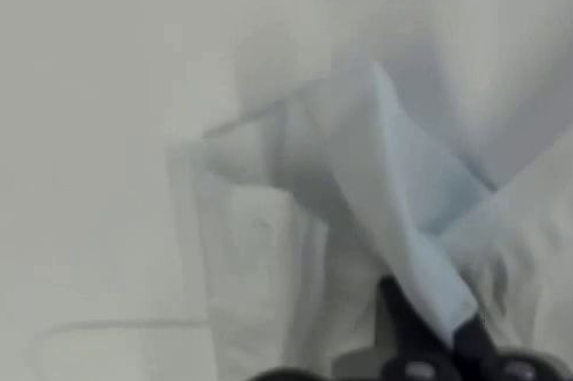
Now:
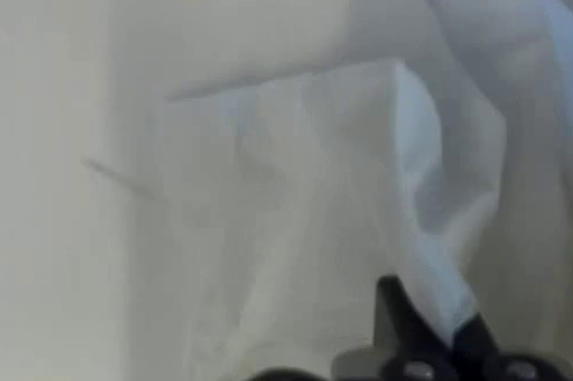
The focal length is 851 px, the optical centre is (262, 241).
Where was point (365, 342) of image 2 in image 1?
moved
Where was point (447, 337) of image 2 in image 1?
on the gripper
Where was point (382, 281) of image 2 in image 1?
moved
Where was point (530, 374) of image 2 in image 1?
on the gripper
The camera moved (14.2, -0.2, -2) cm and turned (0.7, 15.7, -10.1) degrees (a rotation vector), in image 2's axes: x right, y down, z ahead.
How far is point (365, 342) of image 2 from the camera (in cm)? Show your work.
In image 1: it moved, so can't triangulate
Estimated depth ≈ 17.6 cm
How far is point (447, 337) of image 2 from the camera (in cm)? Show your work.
In image 1: it moves with the camera, so can't triangulate
Estimated depth ≈ 14.1 cm
